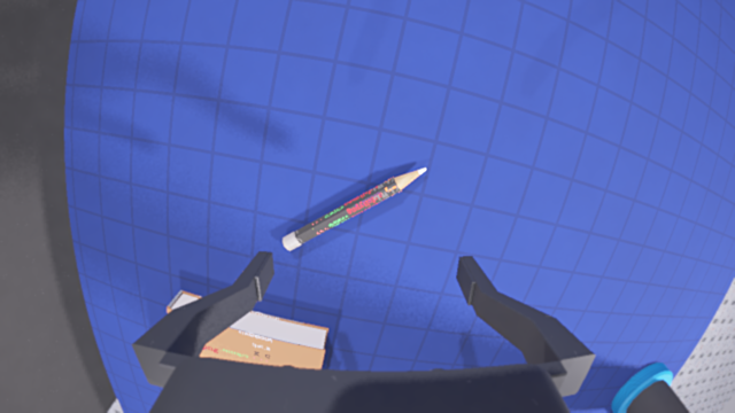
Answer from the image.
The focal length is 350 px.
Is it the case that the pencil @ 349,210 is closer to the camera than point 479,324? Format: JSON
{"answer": true}

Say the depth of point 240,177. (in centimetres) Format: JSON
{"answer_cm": 21.5}

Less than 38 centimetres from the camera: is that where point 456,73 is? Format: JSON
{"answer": true}

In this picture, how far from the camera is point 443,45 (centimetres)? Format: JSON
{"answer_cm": 18.7}

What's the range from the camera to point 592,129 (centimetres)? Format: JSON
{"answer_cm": 20.1}

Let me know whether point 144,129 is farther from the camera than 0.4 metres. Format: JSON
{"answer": false}

